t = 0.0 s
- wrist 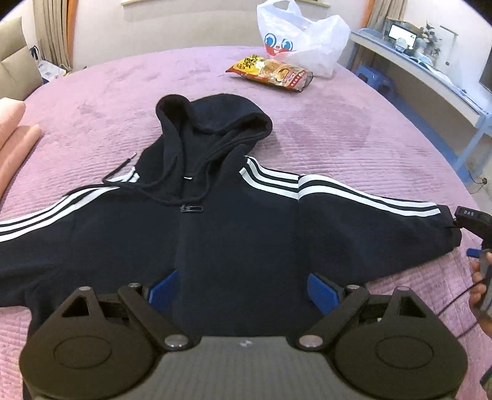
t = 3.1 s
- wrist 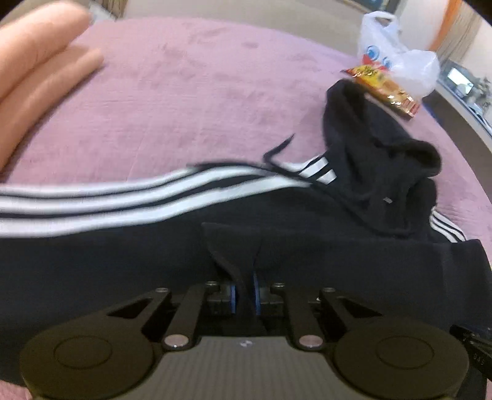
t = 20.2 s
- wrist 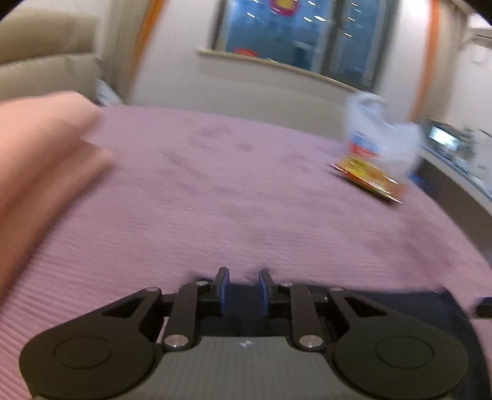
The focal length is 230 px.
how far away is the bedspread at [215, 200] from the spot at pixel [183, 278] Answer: 20.0 centimeters
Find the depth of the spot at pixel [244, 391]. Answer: 4.0 centimeters
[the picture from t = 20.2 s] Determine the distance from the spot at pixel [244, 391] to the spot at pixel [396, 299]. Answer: 37.4 centimeters
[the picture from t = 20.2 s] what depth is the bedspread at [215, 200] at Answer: 44.7 centimeters
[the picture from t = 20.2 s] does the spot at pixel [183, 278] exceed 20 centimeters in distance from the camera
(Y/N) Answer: Y
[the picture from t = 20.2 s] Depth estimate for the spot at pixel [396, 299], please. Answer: 30.1 centimeters
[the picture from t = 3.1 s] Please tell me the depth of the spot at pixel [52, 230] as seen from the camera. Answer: 12.7 centimeters
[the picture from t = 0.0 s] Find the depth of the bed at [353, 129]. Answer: 51.7 centimeters
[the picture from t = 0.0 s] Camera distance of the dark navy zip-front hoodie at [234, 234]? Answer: 30.5 centimeters
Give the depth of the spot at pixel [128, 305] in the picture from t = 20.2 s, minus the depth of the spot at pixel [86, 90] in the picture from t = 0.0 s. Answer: -55.9 centimeters
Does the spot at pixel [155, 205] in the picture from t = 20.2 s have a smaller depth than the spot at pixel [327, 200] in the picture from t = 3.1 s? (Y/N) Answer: N
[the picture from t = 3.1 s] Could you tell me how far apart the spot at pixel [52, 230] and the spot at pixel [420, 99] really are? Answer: 104.0 centimeters
